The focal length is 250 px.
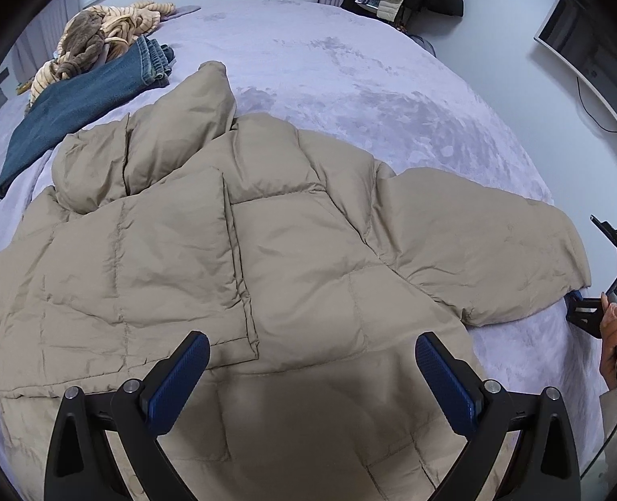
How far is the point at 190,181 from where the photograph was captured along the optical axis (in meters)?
0.159

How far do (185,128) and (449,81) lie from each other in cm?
55.7

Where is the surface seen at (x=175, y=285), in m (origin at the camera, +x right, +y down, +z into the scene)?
(-0.091, 0.023, 0.151)

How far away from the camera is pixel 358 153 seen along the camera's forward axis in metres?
0.227

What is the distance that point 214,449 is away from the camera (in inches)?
4.12

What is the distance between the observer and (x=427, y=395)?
0.129 meters

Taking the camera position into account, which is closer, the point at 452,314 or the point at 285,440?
the point at 285,440

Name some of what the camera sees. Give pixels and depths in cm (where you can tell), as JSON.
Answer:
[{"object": "bed", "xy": [349, 68], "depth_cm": 37.6}, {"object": "jacket", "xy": [237, 244], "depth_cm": 16.9}, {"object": "striped garment", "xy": [108, 32]}]

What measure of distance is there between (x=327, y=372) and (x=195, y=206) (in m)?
0.137

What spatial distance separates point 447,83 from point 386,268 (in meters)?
0.510

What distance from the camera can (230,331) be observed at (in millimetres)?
150

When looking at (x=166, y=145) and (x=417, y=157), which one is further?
(x=417, y=157)

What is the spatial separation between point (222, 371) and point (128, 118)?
0.256 meters

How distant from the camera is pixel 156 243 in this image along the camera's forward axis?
5.84 inches

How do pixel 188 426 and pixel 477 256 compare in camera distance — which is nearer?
pixel 188 426

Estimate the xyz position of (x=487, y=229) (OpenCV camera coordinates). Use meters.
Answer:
(0.192, -0.025, 0.215)

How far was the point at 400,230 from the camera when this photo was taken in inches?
7.62

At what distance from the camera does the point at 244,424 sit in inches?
4.59
